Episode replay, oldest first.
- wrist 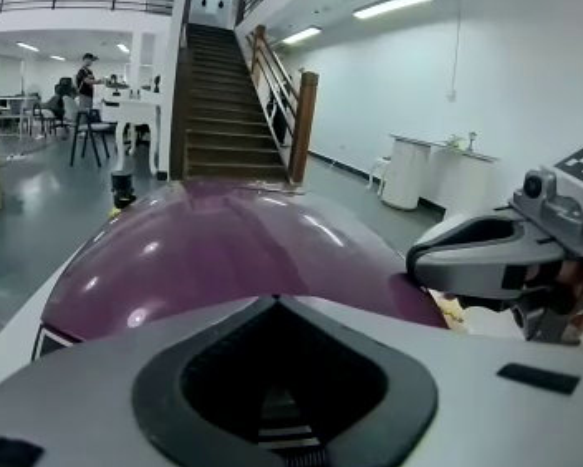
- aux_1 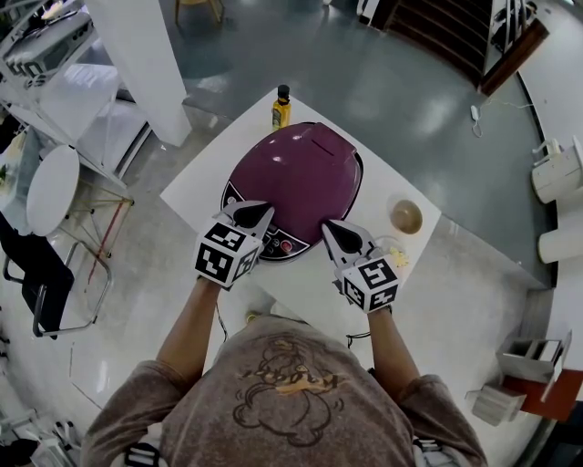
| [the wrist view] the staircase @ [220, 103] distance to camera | 10.7 feet. |
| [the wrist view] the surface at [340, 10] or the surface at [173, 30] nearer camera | The surface at [173, 30]. |
